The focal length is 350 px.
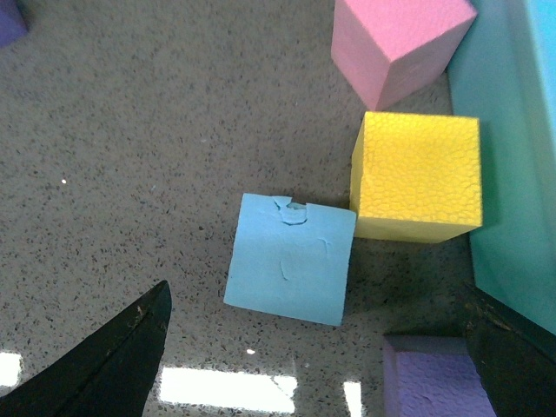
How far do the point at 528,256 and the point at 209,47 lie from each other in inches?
10.06

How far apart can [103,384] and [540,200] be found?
0.166 metres

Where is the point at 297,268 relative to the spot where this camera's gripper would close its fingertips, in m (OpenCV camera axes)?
(0.001, 0.005, 0.071)

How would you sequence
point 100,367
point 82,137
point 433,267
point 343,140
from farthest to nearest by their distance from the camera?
1. point 82,137
2. point 343,140
3. point 433,267
4. point 100,367

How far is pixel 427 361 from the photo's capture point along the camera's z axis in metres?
0.153

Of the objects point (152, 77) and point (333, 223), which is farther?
point (152, 77)

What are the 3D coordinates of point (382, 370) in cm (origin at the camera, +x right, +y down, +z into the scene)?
(6.3, 9.5, 20.7)

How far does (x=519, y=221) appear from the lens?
0.159 meters

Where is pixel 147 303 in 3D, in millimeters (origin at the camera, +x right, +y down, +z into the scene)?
(-33, 23, 86)

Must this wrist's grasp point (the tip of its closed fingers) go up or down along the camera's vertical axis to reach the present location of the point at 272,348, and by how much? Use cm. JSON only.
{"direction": "down", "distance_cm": 6.3}

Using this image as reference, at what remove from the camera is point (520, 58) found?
15.3 centimetres

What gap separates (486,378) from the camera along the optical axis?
88mm

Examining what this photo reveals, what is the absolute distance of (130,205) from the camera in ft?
0.815

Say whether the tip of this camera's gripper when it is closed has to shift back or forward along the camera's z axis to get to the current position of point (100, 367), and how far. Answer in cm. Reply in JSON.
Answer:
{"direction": "back", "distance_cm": 3.4}

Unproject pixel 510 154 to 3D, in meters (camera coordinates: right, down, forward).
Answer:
(0.111, -0.028, 0.165)

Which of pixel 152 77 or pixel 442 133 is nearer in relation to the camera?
pixel 442 133

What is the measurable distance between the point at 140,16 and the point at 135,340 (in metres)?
0.297

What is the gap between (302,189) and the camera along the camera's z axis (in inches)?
9.38

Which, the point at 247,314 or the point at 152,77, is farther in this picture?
the point at 152,77

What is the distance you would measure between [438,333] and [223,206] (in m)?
0.159

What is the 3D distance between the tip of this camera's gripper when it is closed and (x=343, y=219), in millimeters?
79

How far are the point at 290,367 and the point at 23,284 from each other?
0.196 meters

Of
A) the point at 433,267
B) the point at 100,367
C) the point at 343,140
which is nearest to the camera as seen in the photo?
the point at 100,367

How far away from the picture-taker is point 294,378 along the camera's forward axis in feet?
0.695

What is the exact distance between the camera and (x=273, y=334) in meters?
0.219

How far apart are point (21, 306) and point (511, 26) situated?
335 mm

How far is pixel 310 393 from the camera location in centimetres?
20.9
